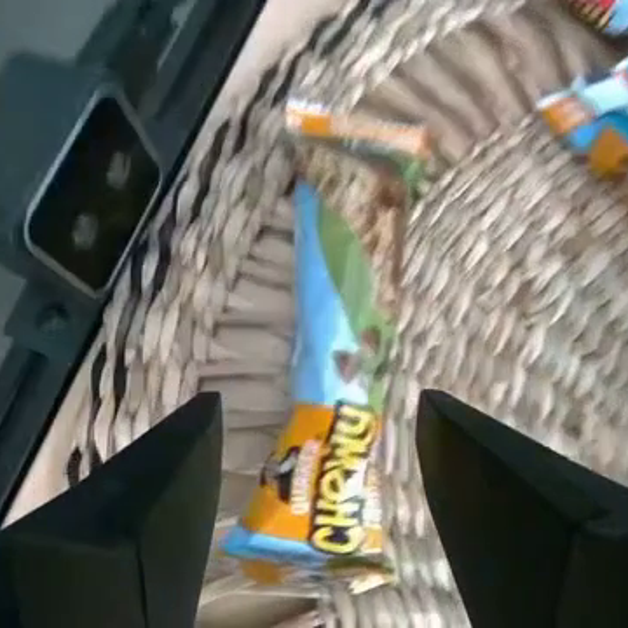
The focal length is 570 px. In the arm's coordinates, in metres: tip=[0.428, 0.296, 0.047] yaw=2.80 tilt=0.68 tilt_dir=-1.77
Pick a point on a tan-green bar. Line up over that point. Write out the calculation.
Tan-green bar: pixel (327, 419)
Where the gripper would land: (321, 427)
Offset right in the picture: about 0.001 m
Offset up in the picture: about 0.003 m
Picture right, in the arm's axes = (cos(yaw), sin(yaw)) = (cos(2.80), sin(2.80)) = (-0.942, 0.335)
Picture up, in the arm's axes = (-sin(yaw), cos(yaw)) = (-0.335, -0.942)
Move = offset right * picture right + offset up * picture up = 0.001 * (-0.942, 0.335) + 0.003 * (-0.335, -0.942) = (-0.002, -0.002) m
Goal = tip + move = (0.428, 0.296) + (-0.002, -0.002) = (0.426, 0.294) m
Length of the move = sqrt((-0.002)^2 + (-0.002)^2) = 0.003 m
Lined up before moving (within 0.02 m)? 0.003 < 0.02, so yes
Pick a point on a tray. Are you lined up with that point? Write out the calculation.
Tray: pixel (517, 332)
Where the gripper would land: (321, 427)
Offset right in the picture: about 0.054 m
Offset up in the picture: about 0.028 m
Picture right, in the arm's axes = (cos(yaw), sin(yaw)) = (cos(2.80), sin(2.80)) = (-0.942, 0.335)
Picture up, in the arm's axes = (-sin(yaw), cos(yaw)) = (-0.335, -0.942)
Move = offset right * picture right + offset up * picture up = 0.054 * (-0.942, 0.335) + 0.028 * (-0.335, -0.942) = (-0.060, -0.008) m
Goal = tip + move = (0.428, 0.296) + (-0.060, -0.008) = (0.368, 0.288) m
Length of the move = sqrt((-0.060)^2 + (-0.008)^2) = 0.061 m
Lined up (within 0.02 m)? 0.061 >= 0.02, so no
